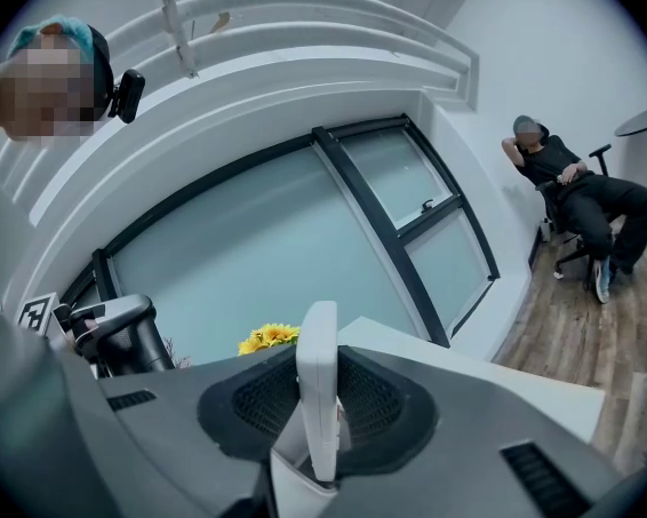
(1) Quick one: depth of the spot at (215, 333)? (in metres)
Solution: 0.779
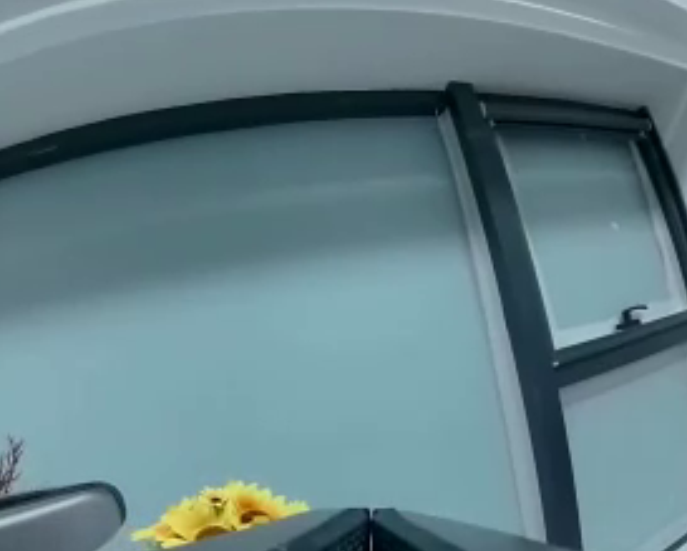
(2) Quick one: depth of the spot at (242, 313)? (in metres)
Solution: 0.916
